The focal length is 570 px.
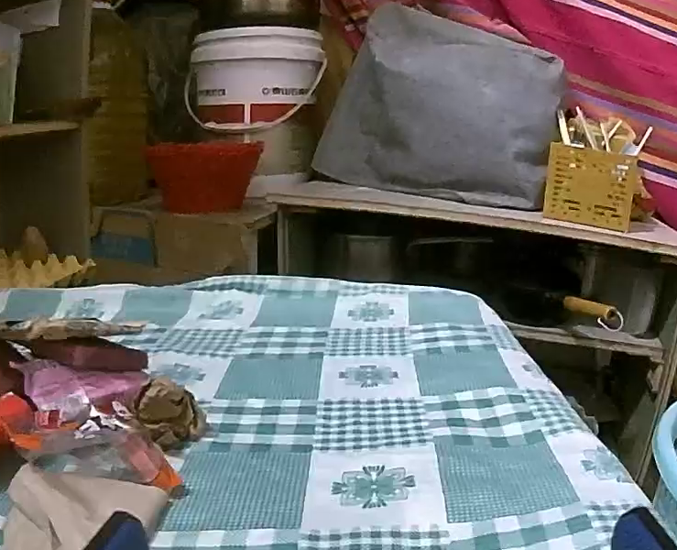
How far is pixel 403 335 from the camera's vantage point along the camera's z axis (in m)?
0.547

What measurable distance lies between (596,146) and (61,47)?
3.168 ft

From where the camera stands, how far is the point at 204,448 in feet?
1.129

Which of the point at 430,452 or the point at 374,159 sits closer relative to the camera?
the point at 430,452

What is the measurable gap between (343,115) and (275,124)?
0.143 meters

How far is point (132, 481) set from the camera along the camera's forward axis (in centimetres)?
29.0

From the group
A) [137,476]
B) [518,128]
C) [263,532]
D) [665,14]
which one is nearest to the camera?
[263,532]

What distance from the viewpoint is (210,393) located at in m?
0.421

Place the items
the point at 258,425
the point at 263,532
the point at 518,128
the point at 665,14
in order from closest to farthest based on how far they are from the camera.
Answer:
the point at 263,532, the point at 258,425, the point at 518,128, the point at 665,14

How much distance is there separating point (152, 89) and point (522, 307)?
94.6cm

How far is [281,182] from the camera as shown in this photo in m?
1.187

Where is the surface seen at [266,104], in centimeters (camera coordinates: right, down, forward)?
(-15.3, -35.6, 113.8)

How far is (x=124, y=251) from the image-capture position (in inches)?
38.62

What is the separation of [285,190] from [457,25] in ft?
1.471

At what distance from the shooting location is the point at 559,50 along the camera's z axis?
1.108 m

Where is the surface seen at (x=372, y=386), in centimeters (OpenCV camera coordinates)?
(2.6, 8.7, 43.8)

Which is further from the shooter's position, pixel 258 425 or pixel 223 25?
pixel 223 25

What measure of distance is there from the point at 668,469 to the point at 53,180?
1.048 metres

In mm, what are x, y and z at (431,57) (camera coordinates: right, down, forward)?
(162, -402, 971)

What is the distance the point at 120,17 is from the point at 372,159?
0.643m

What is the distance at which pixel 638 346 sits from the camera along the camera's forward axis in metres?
0.888

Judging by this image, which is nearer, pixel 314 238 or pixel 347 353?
pixel 347 353

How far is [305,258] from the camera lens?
1076 millimetres
